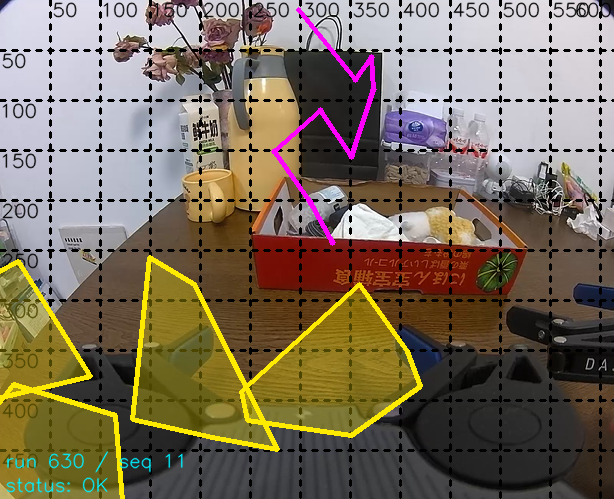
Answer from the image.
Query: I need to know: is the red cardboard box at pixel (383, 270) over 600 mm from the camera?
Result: no
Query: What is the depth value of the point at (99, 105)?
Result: 654 mm
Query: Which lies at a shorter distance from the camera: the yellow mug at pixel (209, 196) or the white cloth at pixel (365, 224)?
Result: the white cloth
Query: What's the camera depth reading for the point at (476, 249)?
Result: 275 mm
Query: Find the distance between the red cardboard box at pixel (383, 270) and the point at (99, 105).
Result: 977 mm
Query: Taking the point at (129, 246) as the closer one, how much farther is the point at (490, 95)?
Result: 146 mm
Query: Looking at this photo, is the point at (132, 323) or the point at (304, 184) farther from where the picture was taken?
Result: the point at (304, 184)
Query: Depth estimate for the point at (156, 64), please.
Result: 405 mm
